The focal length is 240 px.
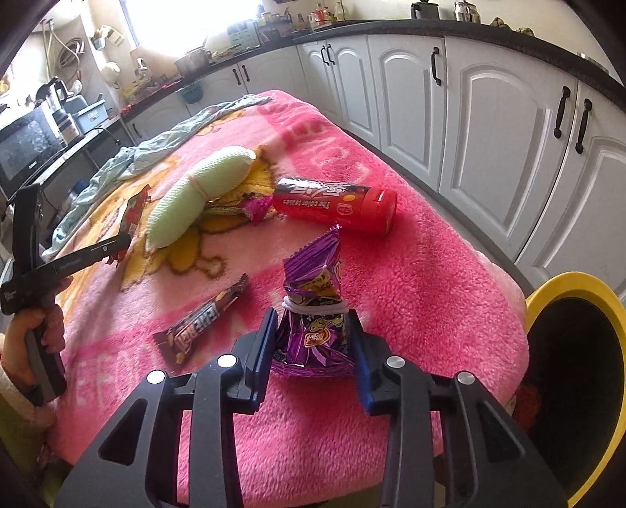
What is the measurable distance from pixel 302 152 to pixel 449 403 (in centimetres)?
26.6

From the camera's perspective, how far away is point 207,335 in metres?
0.141

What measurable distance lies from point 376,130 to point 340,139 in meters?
0.913

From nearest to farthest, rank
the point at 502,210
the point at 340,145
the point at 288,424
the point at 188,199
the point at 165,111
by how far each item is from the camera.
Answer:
the point at 288,424, the point at 188,199, the point at 340,145, the point at 502,210, the point at 165,111

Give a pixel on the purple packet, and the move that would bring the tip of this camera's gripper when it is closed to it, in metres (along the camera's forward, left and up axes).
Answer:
(313, 309), offset (-0.024, 0.000, 0.013)

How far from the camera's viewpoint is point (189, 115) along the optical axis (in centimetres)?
123.2

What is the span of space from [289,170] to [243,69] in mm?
1516

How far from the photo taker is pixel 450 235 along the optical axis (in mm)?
143

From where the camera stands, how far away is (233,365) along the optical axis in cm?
7.5

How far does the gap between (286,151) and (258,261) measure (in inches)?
6.39

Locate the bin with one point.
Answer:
(610, 313)

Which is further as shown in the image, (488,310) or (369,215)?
(369,215)

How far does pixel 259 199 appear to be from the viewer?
0.192 metres

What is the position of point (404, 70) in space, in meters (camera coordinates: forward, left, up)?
(0.589, -0.321, 0.638)

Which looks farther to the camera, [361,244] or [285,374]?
[361,244]

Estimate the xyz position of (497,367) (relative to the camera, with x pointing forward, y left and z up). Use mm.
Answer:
(87, -98, -58)

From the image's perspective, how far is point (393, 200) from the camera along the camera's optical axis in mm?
147

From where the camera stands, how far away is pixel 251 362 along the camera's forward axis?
0.078 meters

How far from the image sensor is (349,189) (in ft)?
0.507
